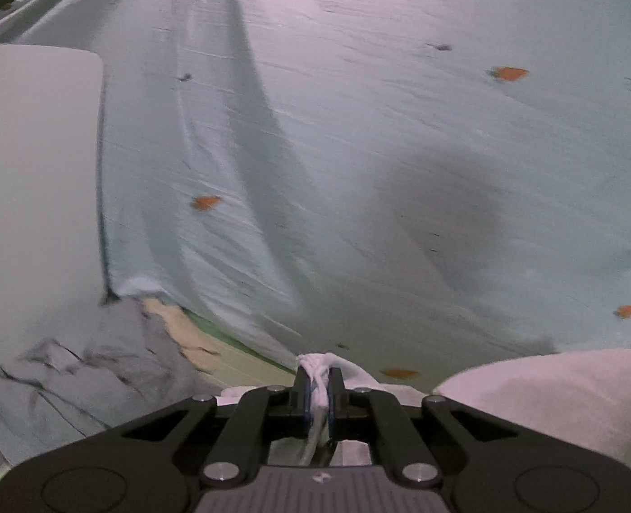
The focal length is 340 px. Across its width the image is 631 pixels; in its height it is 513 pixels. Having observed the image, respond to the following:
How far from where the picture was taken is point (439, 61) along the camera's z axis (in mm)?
439

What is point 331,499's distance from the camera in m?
0.05

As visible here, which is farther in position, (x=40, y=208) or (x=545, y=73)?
(x=40, y=208)

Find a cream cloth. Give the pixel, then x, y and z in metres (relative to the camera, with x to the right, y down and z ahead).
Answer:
[186,332], at (-0.262, 0.149, 0.637)

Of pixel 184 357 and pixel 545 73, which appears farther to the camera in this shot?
pixel 184 357

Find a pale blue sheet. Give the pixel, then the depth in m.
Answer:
[388, 147], 0.485 m

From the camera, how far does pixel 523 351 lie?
492 millimetres

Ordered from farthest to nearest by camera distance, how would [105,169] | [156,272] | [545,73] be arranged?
[156,272]
[105,169]
[545,73]

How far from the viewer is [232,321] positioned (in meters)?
0.67

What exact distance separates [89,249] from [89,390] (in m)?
0.38

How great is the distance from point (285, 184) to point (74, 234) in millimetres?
455

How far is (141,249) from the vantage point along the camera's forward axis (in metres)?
0.69

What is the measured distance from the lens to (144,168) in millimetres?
621

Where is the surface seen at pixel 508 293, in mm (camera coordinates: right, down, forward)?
(315, 54, 485)

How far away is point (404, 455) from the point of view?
0.06 metres

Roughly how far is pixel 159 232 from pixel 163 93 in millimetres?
293

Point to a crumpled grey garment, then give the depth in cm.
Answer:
(82, 372), 37.6 cm

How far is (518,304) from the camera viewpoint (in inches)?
19.01

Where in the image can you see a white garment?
(564, 399)

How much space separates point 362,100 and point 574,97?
0.36 meters

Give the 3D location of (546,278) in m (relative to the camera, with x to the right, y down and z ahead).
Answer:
(0.378, 0.028, 0.460)
